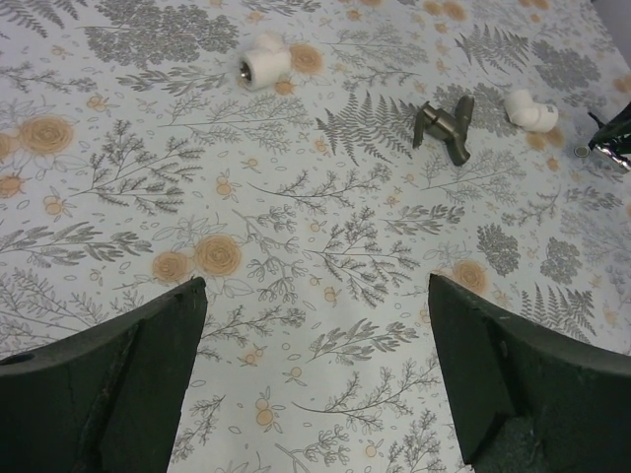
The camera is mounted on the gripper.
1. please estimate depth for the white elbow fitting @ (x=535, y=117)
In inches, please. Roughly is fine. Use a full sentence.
From the lens, the white elbow fitting @ (x=535, y=117) is about 20 inches away.
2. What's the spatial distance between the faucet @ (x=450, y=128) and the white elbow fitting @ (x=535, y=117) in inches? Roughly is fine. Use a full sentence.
The white elbow fitting @ (x=535, y=117) lies at a distance from the faucet @ (x=450, y=128) of about 6 inches.
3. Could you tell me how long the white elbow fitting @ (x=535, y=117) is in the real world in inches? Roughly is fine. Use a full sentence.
The span of the white elbow fitting @ (x=535, y=117) along its longest direction is 3 inches.
